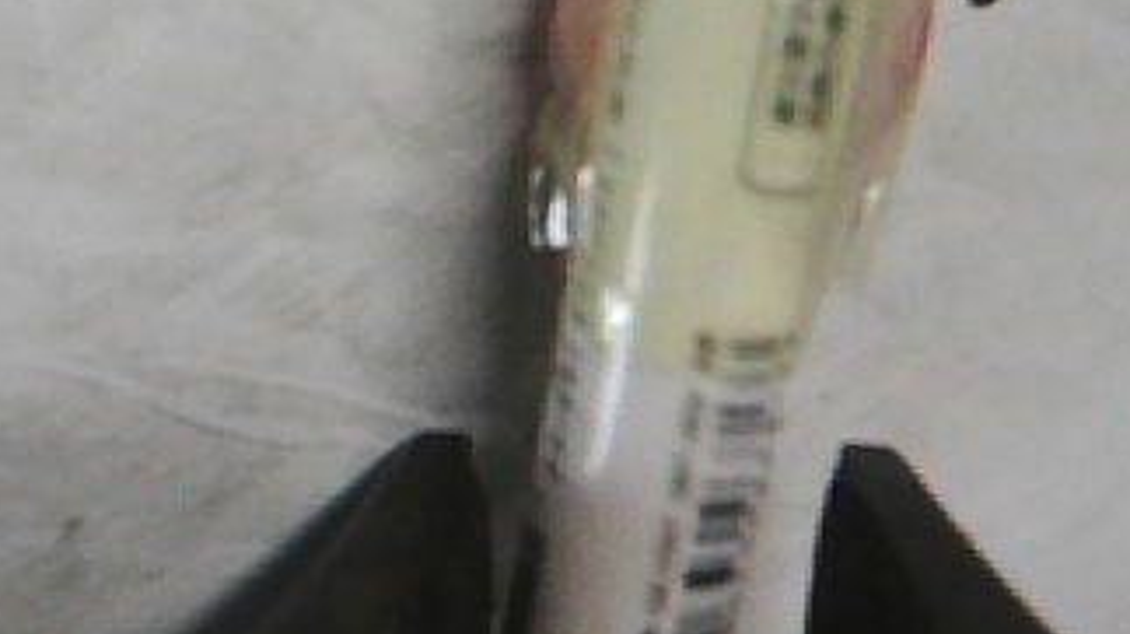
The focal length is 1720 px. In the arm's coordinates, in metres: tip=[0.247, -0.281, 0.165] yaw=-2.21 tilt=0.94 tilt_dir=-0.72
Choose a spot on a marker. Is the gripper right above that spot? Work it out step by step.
Marker: at (746, 152)
Going straight down, the gripper lands at: (640, 568)
Offset right in the picture: about 0.002 m
Offset up in the picture: about 0.017 m
Picture right, in the arm's axes = (cos(yaw), sin(yaw)) = (cos(-2.21), sin(-2.21)) = (-0.597, -0.803)
Picture up, in the arm's axes = (-sin(yaw), cos(yaw)) = (0.803, -0.597)
Move = offset right * picture right + offset up * picture up = 0.002 * (-0.597, -0.803) + 0.017 * (0.803, -0.597) = (0.012, -0.012) m
New position = tip + move = (0.247, -0.281) + (0.012, -0.012) = (0.259, -0.293) m
Length of the move = sqrt(0.012^2 + (-0.012)^2) = 0.017 m
Lined up (within 0.02 m)? 0.017 < 0.02, so yes
